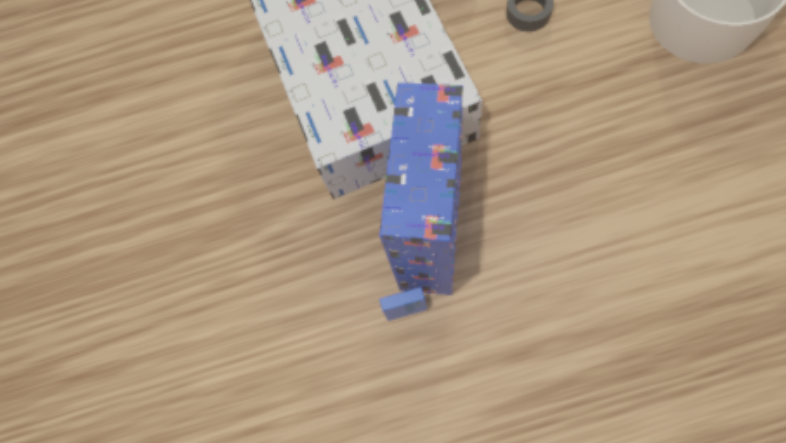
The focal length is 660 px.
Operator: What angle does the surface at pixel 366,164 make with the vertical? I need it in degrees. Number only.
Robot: 0
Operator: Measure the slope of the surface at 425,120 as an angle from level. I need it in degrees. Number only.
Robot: 0
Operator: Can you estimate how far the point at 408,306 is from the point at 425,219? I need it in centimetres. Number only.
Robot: 14
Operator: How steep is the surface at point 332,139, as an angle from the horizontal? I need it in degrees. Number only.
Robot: 0
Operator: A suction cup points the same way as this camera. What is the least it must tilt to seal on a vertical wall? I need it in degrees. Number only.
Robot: 72
